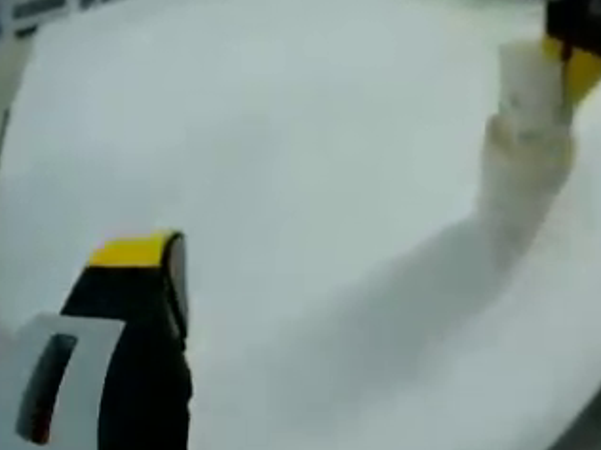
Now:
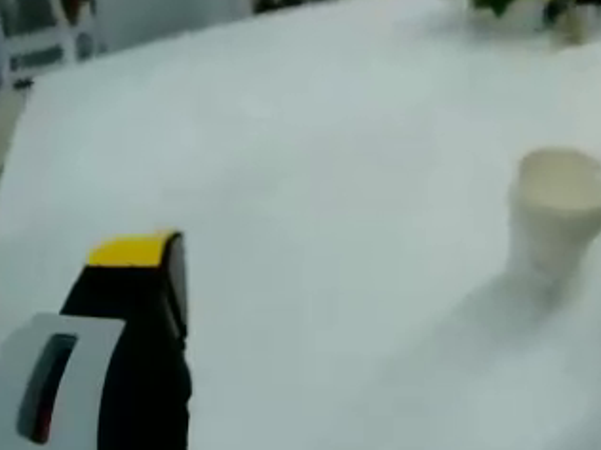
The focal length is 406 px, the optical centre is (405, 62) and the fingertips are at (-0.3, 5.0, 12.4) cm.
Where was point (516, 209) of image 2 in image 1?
[499, 176]
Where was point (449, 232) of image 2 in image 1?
[436, 189]
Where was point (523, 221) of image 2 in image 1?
[507, 189]
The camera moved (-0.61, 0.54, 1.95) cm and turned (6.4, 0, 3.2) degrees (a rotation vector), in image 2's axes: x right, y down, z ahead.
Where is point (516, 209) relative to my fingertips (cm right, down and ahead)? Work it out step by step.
In image 1: (499, 176)
Lens distortion: too large to triangulate
Depth by eye ~ 24.3 cm
Right of the camera ~ 7.2 cm
Down from the camera ~ 9.5 cm
Offset = (right, down, depth) - fingertips = (7.2, 9.5, 24.3) - (-0.3, 5.0, 12.4) = (7.5, 4.5, 11.9) cm
Between the fingers? no
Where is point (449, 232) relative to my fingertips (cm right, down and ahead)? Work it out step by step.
In image 1: (436, 189)
Lens distortion: small
Corrected for the turn = (436, 189) rotated by (-6.4, 0, -3.2) degrees = (446, 239)
Shift in y = 239 - 232 = 7 px, too small to triangulate
Depth by eye ~ 35.4 cm
Right of the camera ~ 4.1 cm
Down from the camera ~ 15.9 cm
Offset = (right, down, depth) - fingertips = (4.1, 15.9, 35.4) - (-0.3, 5.0, 12.4) = (4.4, 10.9, 23.0) cm
Between the fingers? no
